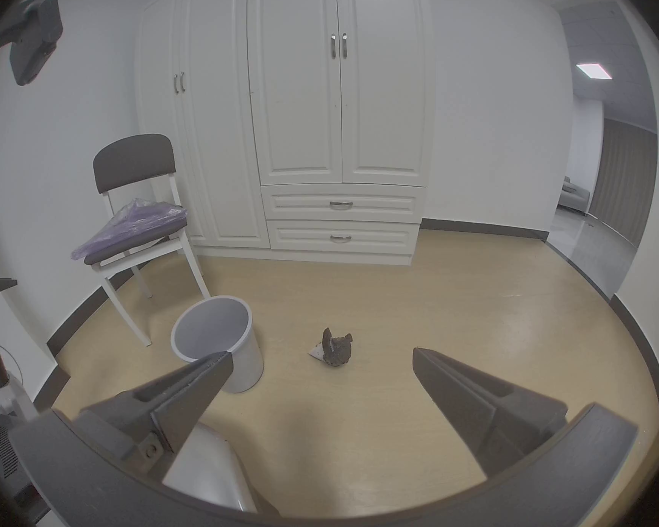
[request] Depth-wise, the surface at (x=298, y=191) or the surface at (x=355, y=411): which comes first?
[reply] The surface at (x=355, y=411)
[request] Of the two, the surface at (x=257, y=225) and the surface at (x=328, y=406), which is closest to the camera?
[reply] The surface at (x=328, y=406)
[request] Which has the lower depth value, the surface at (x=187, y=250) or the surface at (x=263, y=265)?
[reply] The surface at (x=187, y=250)
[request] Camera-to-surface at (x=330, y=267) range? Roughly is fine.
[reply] Around 1085 millimeters
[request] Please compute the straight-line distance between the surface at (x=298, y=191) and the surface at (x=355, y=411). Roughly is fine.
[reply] Around 891 millimeters
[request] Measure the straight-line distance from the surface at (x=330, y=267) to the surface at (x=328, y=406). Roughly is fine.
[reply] Around 709 millimeters
